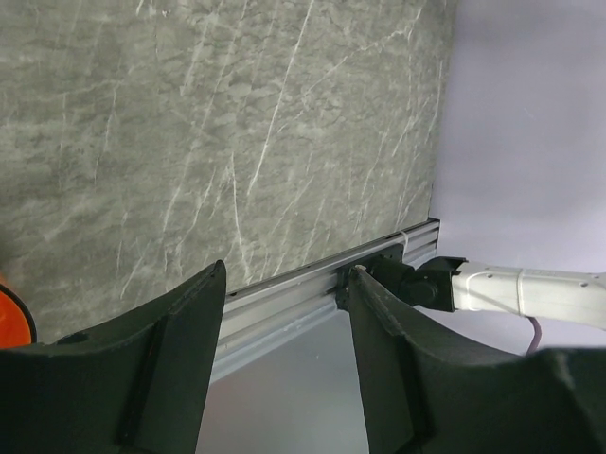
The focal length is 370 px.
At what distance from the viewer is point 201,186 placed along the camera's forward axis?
0.343 metres

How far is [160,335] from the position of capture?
0.273 ft

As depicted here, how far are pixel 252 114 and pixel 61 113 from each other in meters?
0.171

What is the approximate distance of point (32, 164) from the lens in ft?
0.789

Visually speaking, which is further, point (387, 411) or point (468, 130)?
point (468, 130)

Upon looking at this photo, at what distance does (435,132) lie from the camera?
0.718m

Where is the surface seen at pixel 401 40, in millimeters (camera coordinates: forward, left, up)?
(552, -150, 284)

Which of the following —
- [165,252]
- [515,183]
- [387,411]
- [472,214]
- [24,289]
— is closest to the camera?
[387,411]

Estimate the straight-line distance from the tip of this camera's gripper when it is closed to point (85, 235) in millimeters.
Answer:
201

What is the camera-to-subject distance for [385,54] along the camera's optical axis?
529 millimetres

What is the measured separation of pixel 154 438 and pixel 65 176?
0.235m

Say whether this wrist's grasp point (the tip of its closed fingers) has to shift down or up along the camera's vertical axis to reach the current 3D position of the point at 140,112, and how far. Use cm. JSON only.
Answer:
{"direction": "up", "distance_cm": 10.9}

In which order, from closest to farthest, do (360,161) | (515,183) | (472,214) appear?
(360,161) < (515,183) < (472,214)

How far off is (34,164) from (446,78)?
69.4cm

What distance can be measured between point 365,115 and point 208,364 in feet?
1.521

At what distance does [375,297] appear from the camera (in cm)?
10.8

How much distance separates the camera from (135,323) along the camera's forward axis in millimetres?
87

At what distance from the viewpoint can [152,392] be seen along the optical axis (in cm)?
8.0

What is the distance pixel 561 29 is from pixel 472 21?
15.2 cm

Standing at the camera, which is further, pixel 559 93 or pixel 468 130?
pixel 468 130

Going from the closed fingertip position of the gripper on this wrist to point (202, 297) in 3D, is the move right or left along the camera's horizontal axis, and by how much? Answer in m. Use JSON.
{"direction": "left", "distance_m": 0.025}

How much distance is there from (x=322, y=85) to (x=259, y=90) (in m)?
0.101

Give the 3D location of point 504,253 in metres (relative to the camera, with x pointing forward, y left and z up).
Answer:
(0.756, -0.416, -0.051)

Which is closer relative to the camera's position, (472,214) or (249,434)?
(249,434)

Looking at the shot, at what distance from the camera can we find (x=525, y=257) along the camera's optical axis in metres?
0.731

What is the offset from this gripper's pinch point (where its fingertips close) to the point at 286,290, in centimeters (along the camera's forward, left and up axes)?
(32.2, 1.4, -6.0)

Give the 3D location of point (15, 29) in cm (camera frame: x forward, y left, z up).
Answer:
(22.0, 17.1, 12.0)
